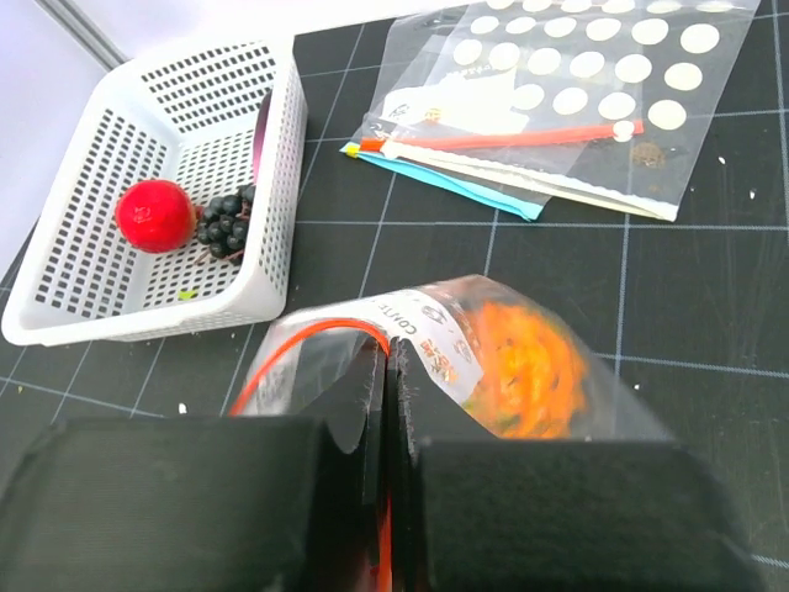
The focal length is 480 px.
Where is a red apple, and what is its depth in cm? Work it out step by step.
Location: (154, 212)
Opposite edges: (139, 182), (172, 250)
Apparent size = √((172 - 139)² + (250 - 182)²) = 76 px
True size ≈ 7.3 cm
Distance = focal length × true size / apparent size = 480 × 7.3 / 76 = 46.1 cm
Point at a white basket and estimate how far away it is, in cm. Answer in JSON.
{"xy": [170, 116], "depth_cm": 59.8}
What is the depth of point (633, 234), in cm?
37.0
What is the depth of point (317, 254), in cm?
47.0
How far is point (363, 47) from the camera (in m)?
0.588
